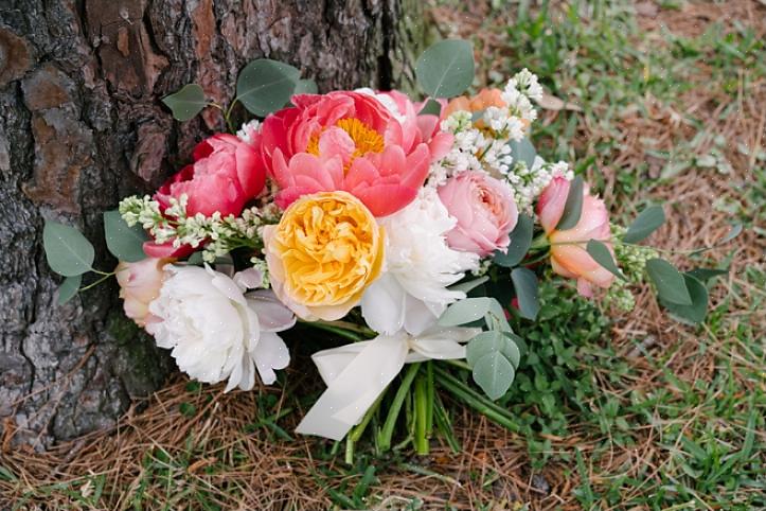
the white lilac sprig seen at (200, 226) distance from viewpoint:
86.2 cm
straight-line distance the white lilac sprig seen at (200, 226) to the yellow garden rose seen at (323, 254):
10.2 cm
estimated depth of the pink peony seen at (349, 151):
84.9 cm
measured depth of the yellow garden rose seen at (323, 254):
81.9 cm
point (354, 219) camera range:
82.5 cm
straight-line distance the white satin ribbon seen at (372, 373) to point (745, 383):
34.1 cm
depth to the white peony seen at (220, 327):
87.6 cm
